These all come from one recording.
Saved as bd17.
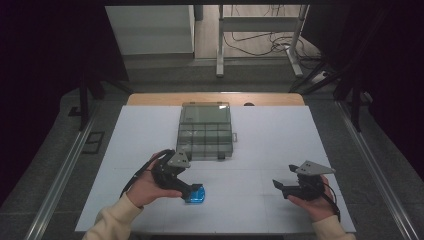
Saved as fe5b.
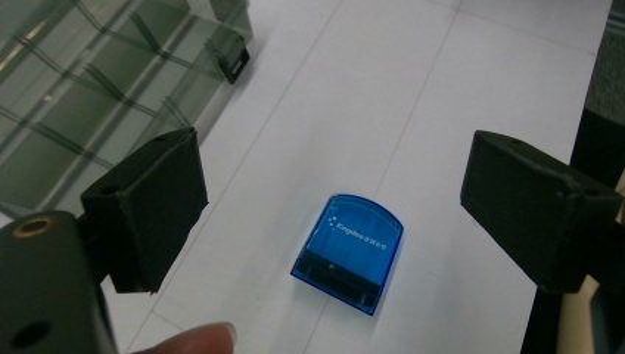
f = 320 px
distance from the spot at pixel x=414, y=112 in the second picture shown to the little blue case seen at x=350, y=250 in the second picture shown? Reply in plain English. Roughly 114 millimeters in a straight line.
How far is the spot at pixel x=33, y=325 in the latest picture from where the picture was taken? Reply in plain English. It's about 45 millimeters away.
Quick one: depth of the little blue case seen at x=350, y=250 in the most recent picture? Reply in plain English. About 182 millimeters.
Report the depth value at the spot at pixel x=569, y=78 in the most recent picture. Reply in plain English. Maybe 237 millimeters.
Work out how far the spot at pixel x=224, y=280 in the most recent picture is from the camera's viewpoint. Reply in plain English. Roughly 198 millimeters from the viewpoint.
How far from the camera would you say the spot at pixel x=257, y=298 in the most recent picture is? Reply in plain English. Roughly 194 millimeters.
